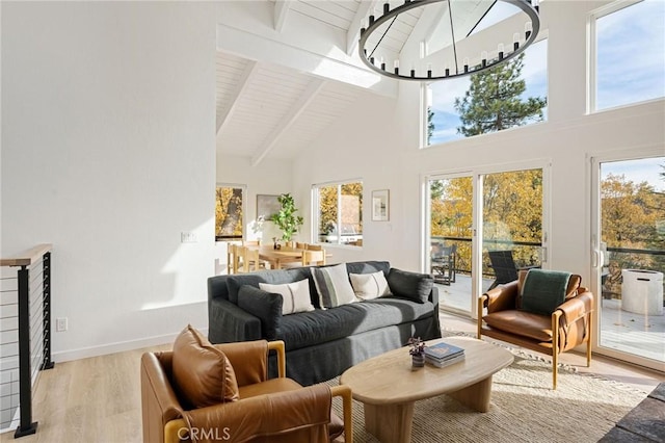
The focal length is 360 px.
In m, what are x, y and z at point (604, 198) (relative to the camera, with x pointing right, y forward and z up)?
(2.65, 3.54, 0.23)

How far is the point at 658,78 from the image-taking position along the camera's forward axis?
3.22m

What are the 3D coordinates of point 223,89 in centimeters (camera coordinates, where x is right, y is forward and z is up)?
(-173, 581, 210)

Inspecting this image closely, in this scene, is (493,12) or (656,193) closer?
(656,193)

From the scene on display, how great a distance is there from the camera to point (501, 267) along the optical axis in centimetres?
443

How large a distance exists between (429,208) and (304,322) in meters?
3.10

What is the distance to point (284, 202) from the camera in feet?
26.8

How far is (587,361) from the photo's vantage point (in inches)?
129

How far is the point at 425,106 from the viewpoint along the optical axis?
17.8ft

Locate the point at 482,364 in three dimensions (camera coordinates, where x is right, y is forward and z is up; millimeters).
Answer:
(997, 2414, -948)

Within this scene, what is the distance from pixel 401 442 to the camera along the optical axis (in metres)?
2.08

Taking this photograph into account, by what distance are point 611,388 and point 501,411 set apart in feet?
3.54

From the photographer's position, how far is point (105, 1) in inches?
136

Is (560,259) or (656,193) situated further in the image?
(560,259)

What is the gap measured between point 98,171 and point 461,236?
168 inches

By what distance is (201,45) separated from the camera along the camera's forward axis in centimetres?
399

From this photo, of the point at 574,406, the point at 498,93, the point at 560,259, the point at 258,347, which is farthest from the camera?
the point at 498,93

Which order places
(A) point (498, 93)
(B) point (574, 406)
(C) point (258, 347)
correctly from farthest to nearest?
(A) point (498, 93), (B) point (574, 406), (C) point (258, 347)

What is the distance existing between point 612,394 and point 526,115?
2.91 metres

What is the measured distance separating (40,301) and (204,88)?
2.59m

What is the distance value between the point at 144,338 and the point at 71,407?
3.76 ft

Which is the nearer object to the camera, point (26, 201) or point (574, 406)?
point (574, 406)

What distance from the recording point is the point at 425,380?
2170mm
